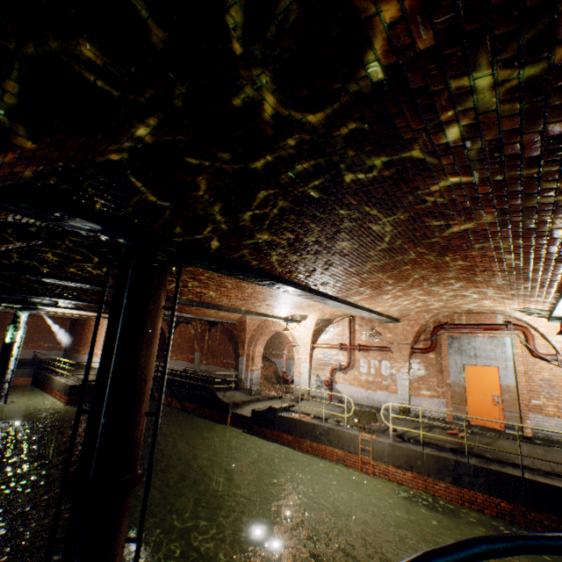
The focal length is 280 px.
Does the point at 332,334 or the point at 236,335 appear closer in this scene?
the point at 332,334

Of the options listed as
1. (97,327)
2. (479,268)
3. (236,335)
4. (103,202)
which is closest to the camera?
(103,202)

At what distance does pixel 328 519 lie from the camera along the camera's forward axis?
10.6m

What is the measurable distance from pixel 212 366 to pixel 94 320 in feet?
37.5

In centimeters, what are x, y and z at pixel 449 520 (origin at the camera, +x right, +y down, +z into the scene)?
(503, 715, 840)

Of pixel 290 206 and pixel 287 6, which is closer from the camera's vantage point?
pixel 287 6

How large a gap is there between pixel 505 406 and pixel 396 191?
10.7 m

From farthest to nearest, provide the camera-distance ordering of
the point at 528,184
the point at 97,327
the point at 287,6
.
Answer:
the point at 97,327 > the point at 528,184 > the point at 287,6

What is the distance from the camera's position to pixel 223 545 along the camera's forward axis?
11.5 meters

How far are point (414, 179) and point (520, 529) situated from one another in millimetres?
10203

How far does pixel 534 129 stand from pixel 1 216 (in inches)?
223

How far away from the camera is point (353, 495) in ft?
33.6

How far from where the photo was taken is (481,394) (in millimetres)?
10250

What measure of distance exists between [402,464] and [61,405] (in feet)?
62.1

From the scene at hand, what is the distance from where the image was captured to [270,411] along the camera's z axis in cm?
1328

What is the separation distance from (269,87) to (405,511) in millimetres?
12118

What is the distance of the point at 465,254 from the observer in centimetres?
469

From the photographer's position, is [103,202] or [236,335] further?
[236,335]

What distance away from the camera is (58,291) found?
1064cm

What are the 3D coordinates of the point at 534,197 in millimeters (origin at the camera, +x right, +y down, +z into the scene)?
(2421, -801, 2686)

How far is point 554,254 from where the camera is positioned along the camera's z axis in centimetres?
389

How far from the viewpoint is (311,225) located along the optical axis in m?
4.07

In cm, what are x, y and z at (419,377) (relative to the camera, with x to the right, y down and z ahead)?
(576, 401, 1171)
